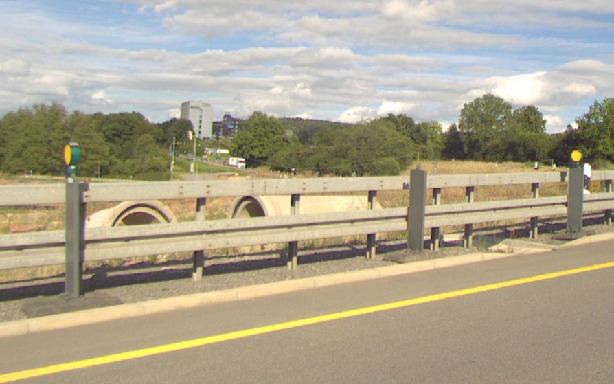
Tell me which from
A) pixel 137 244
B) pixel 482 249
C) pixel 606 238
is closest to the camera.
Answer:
pixel 137 244

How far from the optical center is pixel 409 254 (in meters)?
8.91

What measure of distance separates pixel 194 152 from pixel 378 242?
227 feet

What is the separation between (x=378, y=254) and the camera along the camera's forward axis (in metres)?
9.64

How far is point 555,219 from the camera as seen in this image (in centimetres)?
1411

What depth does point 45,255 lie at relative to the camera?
652 centimetres

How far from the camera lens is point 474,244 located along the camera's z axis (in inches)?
426

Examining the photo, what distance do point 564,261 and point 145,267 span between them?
5.55m

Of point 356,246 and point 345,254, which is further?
point 356,246

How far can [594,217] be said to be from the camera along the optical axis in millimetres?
14362

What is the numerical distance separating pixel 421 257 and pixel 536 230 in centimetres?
400

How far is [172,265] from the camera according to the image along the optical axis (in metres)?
8.83

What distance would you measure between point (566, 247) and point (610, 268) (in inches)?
69.7

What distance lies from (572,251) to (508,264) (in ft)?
5.38

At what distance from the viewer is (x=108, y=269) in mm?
8636

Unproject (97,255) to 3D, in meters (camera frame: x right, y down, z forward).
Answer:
(-2.00, 0.57, 6.80)

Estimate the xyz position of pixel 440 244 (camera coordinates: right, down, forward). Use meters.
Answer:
(2.08, 0.78, 10.43)

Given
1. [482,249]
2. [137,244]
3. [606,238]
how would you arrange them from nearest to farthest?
[137,244]
[482,249]
[606,238]

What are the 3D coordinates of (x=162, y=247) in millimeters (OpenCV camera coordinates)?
(-1463, 543, 7195)

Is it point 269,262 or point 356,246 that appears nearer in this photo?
point 269,262

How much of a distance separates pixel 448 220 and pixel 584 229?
3.20m

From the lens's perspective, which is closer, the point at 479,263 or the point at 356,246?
the point at 479,263

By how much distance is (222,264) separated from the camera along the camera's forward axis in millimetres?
9078
